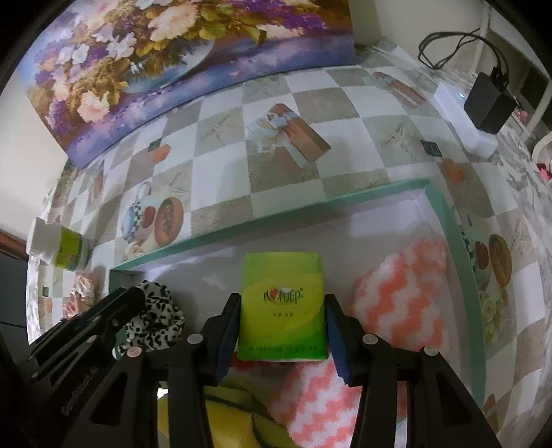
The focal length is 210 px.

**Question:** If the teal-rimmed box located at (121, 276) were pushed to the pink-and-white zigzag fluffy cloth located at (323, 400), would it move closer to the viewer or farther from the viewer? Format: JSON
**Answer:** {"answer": "closer"}

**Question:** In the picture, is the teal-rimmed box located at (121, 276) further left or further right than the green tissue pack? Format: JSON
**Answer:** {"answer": "left"}

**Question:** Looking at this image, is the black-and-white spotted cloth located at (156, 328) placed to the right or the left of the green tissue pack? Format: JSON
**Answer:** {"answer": "left"}

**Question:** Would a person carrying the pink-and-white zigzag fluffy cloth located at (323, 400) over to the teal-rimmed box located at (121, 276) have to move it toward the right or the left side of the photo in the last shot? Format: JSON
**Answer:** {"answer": "left"}

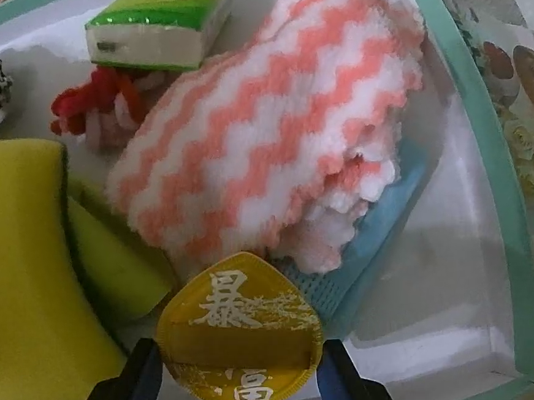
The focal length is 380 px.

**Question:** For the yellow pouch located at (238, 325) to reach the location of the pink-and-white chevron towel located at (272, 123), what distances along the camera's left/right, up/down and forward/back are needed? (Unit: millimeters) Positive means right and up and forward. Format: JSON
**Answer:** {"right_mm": 10, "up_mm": 58, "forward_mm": -7}

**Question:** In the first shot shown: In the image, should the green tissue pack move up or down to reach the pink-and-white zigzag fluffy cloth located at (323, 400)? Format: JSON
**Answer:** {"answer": "down"}

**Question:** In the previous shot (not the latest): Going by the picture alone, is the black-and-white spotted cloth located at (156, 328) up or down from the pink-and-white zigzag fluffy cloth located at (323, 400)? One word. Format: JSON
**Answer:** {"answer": "up"}

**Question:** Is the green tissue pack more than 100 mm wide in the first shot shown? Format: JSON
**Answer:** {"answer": false}

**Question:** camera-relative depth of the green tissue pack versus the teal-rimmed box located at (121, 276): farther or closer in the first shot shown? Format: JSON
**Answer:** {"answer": "closer"}

